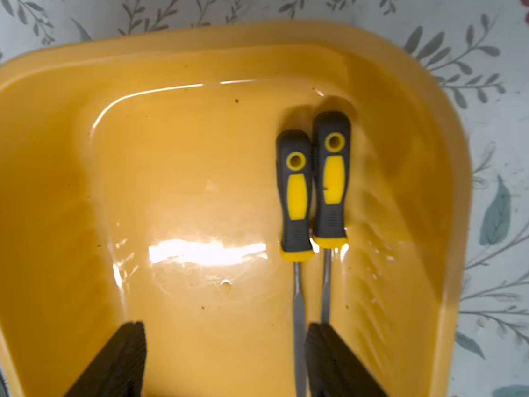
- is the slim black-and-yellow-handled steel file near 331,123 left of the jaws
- No
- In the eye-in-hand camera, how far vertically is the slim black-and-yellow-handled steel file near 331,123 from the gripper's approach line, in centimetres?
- Aligning the fingers with the slim black-and-yellow-handled steel file near 331,123, as seen in the wrist camera, takes a vertical move of 4.0 cm up.
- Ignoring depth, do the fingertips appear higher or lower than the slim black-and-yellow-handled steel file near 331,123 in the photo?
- In the photo, the fingertips appear lower than the slim black-and-yellow-handled steel file near 331,123.
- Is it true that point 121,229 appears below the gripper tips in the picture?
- No.
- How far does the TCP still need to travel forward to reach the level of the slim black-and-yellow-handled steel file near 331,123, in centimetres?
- Along where the gripper points, the separation between its tips and the slim black-and-yellow-handled steel file near 331,123 is 6.7 cm.
